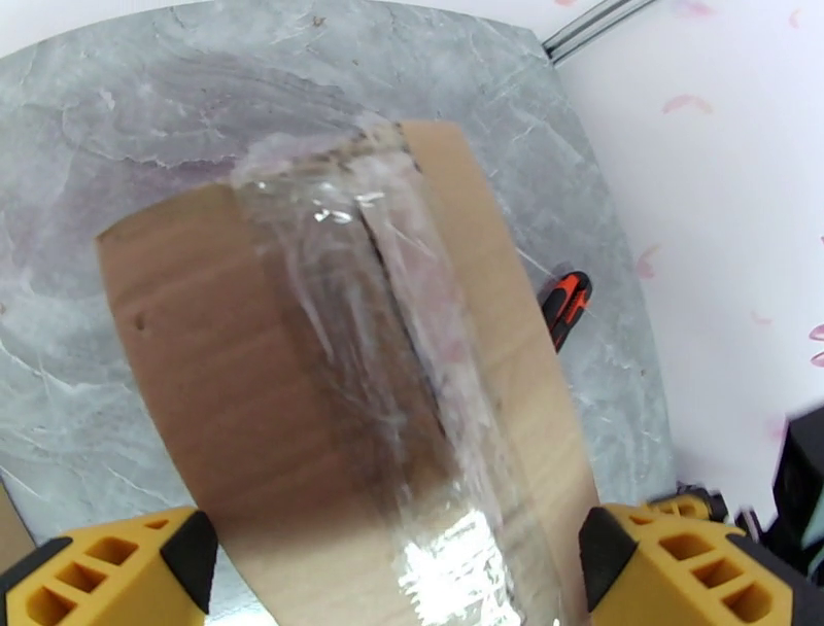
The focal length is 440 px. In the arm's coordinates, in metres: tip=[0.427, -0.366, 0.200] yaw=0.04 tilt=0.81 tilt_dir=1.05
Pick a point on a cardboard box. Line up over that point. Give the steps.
Cardboard box: pixel (225, 350)
Going straight down, the gripper lands at: (378, 518)
Error right in the picture ≈ -0.039 m
Error up in the picture ≈ 0.042 m
Picture right, in the arm's axes = (cos(yaw), sin(yaw)) = (cos(0.04), sin(0.04)) = (0.999, 0.040)
Picture up, in the arm's axes = (-sin(yaw), cos(yaw)) = (-0.040, 0.999)
Move = error right * picture right + error up * picture up = -0.039 * (0.999, 0.040) + 0.042 * (-0.040, 0.999) = (-0.041, 0.040) m
Goal = tip + move = (0.427, -0.366) + (-0.041, 0.040) = (0.386, -0.326) m
Distance to move = sqrt((-0.041)^2 + 0.040^2) = 0.057 m
Already lined up (within 0.02 m)? 0.057 >= 0.02, so no
